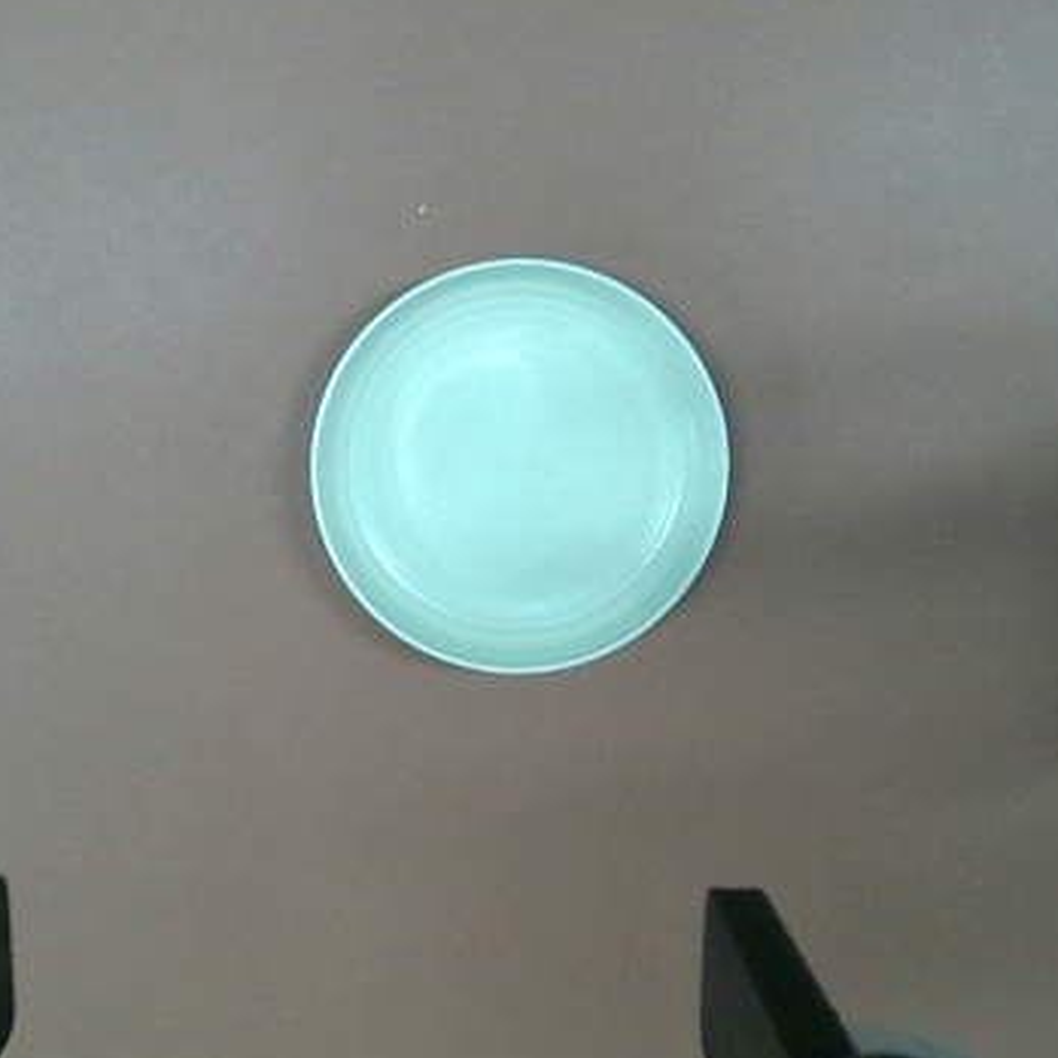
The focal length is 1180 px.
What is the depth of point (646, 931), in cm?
57.2
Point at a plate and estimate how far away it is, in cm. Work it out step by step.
Pixel: (521, 427)
Edges: (311, 466), (728, 466)
Span in the image = 728 − 311 = 417 px
True span ≈ 18.6 cm
Distance = focal length × true span / span in the image = 1180 × 18.6 / 417 = 52.6 cm
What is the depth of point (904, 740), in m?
0.555
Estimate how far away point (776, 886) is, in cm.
59.6
